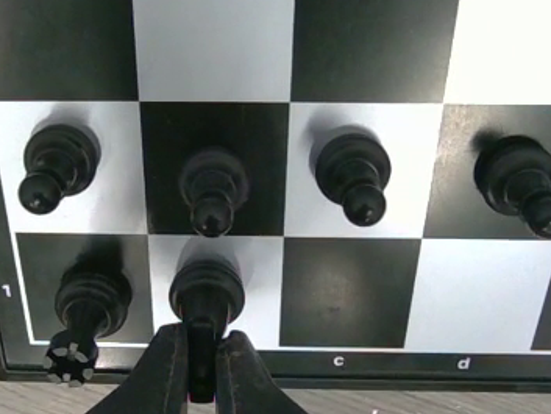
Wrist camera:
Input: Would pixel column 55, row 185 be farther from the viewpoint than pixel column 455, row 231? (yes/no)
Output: no
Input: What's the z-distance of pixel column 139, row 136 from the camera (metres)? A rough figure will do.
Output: 0.14
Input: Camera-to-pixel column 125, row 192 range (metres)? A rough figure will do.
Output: 0.15
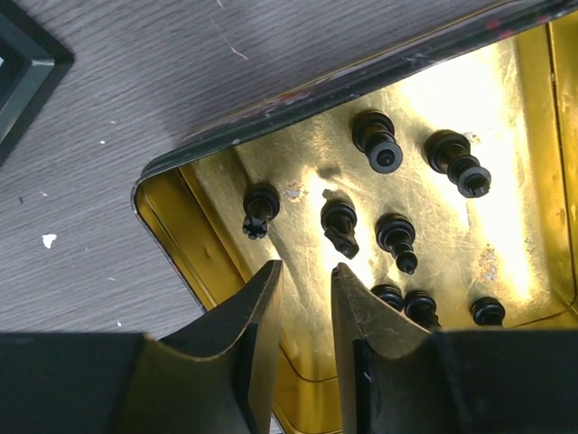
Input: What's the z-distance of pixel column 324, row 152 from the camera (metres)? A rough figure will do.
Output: 0.18
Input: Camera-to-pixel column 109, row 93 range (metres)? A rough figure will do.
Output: 0.18
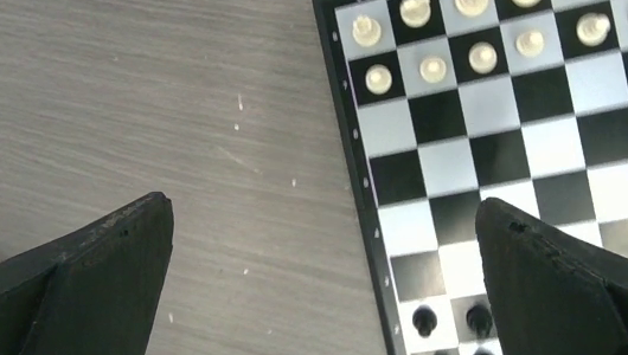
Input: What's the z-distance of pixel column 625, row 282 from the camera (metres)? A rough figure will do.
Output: 0.08
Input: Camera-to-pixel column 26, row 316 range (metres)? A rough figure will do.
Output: 0.08
